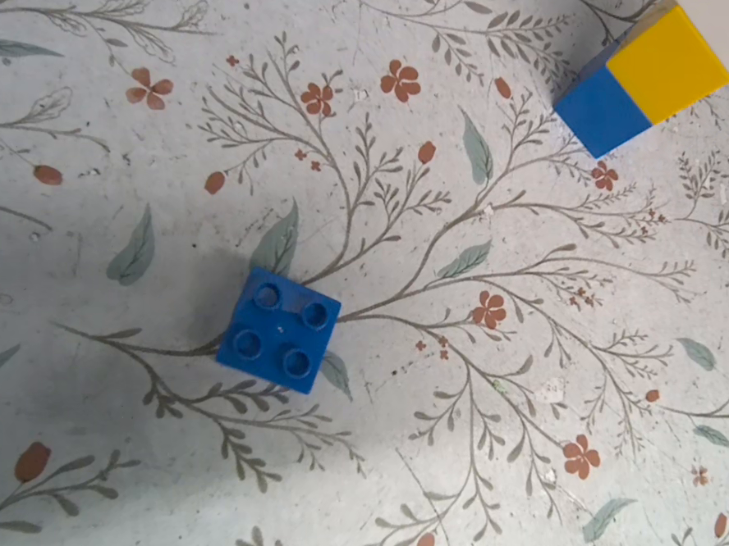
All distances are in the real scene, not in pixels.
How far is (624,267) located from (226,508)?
0.636 feet

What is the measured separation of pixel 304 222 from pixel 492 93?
0.101 metres

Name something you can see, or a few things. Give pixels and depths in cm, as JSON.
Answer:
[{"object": "loose blue brick", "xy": [281, 331], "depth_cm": 18.5}]

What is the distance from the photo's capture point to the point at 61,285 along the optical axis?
192 millimetres

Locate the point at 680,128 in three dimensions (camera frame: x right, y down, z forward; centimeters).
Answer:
(16.4, -7.0, 26.8)

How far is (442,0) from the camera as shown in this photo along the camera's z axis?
243mm

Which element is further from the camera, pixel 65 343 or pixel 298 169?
pixel 298 169

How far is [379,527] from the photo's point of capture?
0.662 feet

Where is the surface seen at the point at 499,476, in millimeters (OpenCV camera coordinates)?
(56, 79, 216)

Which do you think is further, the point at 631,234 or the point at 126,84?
the point at 631,234

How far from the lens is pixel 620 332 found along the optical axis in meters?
0.241

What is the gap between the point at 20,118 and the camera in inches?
7.77

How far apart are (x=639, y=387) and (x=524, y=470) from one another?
70 mm

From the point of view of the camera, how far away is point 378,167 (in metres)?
0.224

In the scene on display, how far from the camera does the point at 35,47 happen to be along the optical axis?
202 mm

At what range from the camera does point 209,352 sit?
0.652 ft

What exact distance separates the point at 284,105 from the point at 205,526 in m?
0.144
